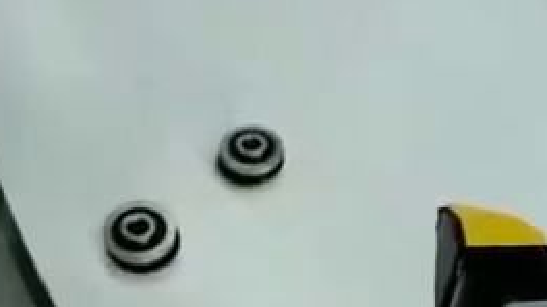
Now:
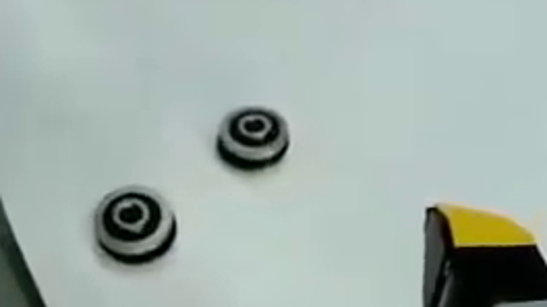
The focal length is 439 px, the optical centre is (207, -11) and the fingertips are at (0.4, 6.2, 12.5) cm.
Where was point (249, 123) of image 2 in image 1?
[247, 142]
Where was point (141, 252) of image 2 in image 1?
[148, 261]
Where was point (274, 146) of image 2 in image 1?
[270, 163]
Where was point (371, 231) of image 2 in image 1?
[365, 243]
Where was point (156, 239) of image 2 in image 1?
[162, 249]
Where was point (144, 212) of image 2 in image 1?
[150, 225]
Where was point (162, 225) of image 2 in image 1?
[167, 237]
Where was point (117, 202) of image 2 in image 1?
[124, 216]
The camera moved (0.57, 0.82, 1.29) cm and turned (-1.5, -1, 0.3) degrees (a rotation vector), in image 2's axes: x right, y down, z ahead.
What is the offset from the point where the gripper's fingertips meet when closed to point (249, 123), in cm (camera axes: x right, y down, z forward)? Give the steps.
Match in image 1: (247, 142)
Lens distortion: small
With the camera's turn undone = (247, 142) rotated by (1.5, 1, -0.3) degrees = (255, 129)
Disparity in x = 255 − 249 = 6 px, too small to triangulate
Depth ≈ 26.0 cm
Right of the camera ≈ 2.6 cm
Down from the camera ≈ 8.2 cm
Offset = (right, down, depth) − fingertips = (2.6, 8.2, 26.0) − (0.4, 6.2, 12.5) = (2.2, 2.0, 13.5) cm
If I closed now, would that point be between the fingertips? no
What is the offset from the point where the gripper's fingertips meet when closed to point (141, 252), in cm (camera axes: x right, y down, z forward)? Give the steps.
Match in image 1: (148, 261)
Lens distortion: large, but it mostly cancels out here
With the camera's turn undone = (148, 261) rotated by (1.5, 1, -0.3) degrees = (158, 245)
Disparity in x = 158 − 141 = 17 px
Pixels from centre = 158 − 207 = -49 px
Depth = (focal length × move right − pixels from centre × move ahead) / disparity = (439 × 0.57 − (-49) × 1.29) / 17 = (250.23 − (-63.21)) / 17 = 313.44 / 17 = 18.4 cm
Right of the camera ≈ -3.2 cm
Down from the camera ≈ 12.7 cm
Offset = (right, down, depth) − fingertips = (-3.2, 12.7, 18.4) − (0.4, 6.2, 12.5) = (-3.6, 6.5, 5.9) cm
If I closed now, would that point be between the fingertips? no
